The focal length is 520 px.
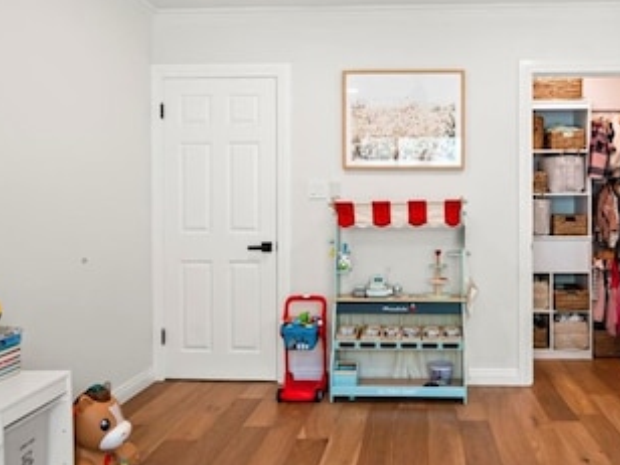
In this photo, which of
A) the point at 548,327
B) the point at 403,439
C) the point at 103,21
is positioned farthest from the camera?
the point at 548,327

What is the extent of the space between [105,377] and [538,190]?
3.11 metres

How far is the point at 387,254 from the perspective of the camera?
11.0 ft

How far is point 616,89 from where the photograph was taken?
3756mm

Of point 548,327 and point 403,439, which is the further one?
point 548,327

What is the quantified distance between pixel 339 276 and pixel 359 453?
116 cm

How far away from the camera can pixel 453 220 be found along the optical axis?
3.05 m

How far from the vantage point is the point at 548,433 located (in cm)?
251

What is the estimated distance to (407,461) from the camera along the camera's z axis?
236cm

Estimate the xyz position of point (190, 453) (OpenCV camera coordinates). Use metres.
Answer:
(-0.53, 1.05, 2.64)

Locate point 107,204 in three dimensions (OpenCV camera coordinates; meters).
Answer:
(-1.10, -0.17, 3.21)

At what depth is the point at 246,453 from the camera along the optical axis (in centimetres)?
259

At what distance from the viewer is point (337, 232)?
10.9 ft

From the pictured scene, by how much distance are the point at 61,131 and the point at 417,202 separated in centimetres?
191

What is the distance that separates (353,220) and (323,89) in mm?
895

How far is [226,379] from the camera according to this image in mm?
3635

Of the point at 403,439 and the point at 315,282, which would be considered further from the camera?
the point at 315,282

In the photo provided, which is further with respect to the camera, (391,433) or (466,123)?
(466,123)

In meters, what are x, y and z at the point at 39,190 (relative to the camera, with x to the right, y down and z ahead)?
(-1.23, -0.21, 2.72)

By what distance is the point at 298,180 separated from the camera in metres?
3.45

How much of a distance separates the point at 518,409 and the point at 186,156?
8.62 feet

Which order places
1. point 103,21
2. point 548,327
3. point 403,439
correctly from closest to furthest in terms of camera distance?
point 403,439
point 103,21
point 548,327

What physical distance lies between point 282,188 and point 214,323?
1010mm
